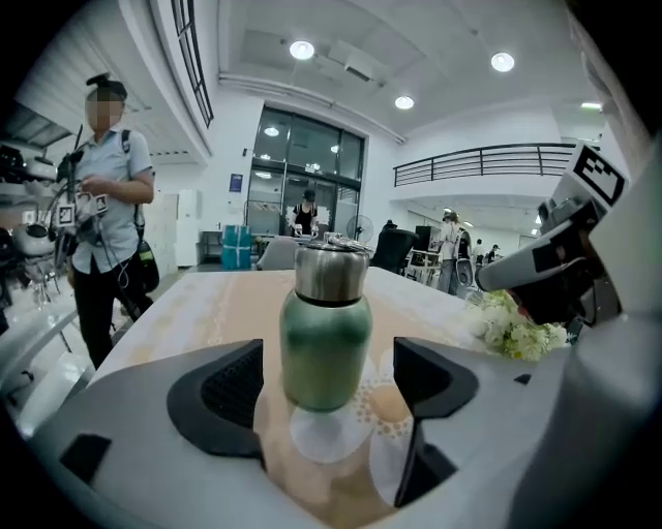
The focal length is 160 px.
what depth is the steel lid at
In inches, please. Round it. Say it as you would aloud.
Four inches

From this photo, how wide is the steel lid? In inches, please. Round it. Say it as you would aloud.
Two inches

